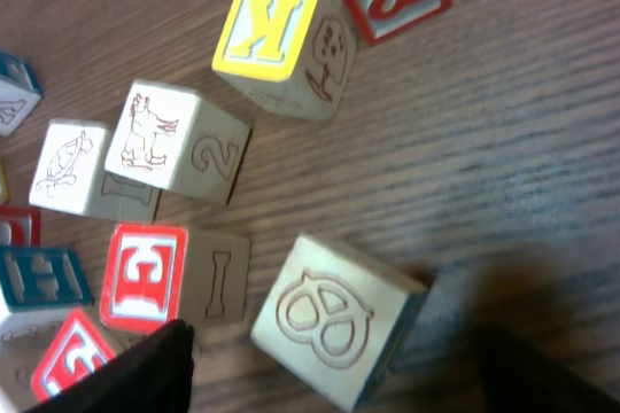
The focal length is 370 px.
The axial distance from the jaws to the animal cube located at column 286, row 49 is 4 cm.
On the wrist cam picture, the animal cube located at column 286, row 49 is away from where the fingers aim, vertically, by 7 cm up.
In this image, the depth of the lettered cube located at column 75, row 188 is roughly 12 cm.
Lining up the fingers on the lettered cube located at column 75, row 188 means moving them 9 cm to the left and 2 cm up.
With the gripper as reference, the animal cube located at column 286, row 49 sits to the left.
